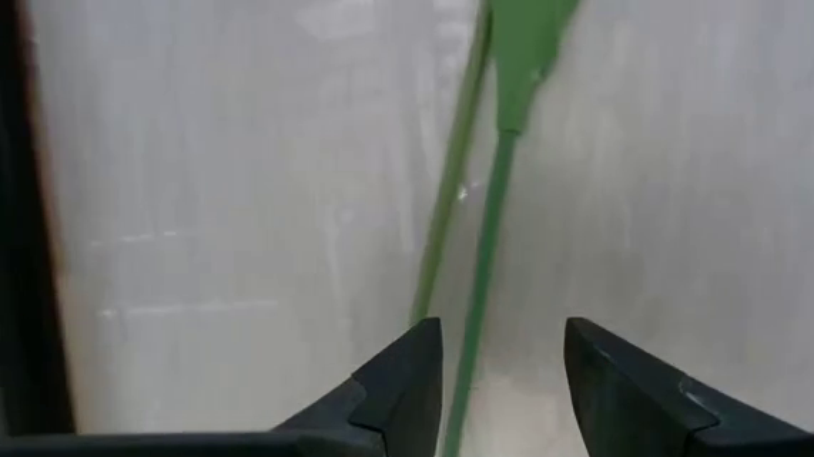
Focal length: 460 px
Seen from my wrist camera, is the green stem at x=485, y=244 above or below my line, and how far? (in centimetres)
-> up: 1.8 cm
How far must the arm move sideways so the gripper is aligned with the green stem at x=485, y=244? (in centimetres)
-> left: 0.4 cm
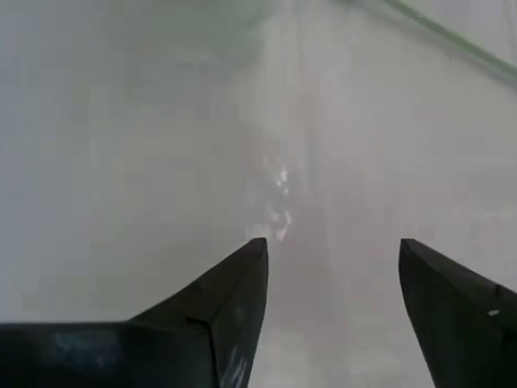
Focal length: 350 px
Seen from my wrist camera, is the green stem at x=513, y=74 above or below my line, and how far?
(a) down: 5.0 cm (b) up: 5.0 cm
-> b
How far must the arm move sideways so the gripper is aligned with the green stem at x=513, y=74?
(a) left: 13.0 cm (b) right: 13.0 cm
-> b
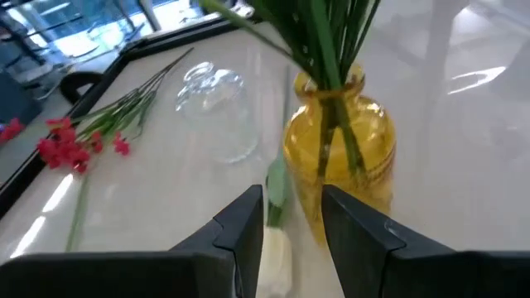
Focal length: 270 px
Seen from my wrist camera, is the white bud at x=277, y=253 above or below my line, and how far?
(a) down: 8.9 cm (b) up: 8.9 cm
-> a
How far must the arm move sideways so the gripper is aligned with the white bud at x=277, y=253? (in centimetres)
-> left: 0.3 cm
